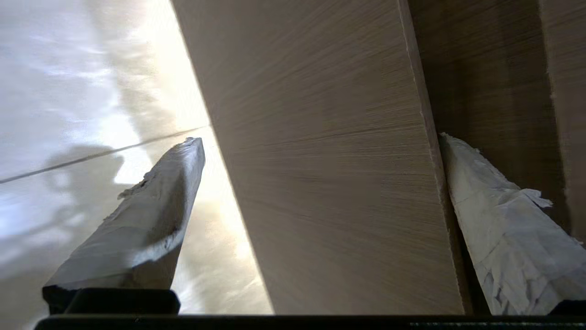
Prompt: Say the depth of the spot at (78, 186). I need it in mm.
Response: Close to 410 millimetres.

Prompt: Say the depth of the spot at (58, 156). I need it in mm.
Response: Close to 398 millimetres.

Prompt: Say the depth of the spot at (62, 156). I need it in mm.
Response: Close to 400 millimetres.

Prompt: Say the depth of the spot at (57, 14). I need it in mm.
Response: Close to 386 millimetres.

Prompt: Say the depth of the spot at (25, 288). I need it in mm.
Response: Close to 391 millimetres.

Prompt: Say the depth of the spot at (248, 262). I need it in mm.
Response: Close to 531 millimetres.

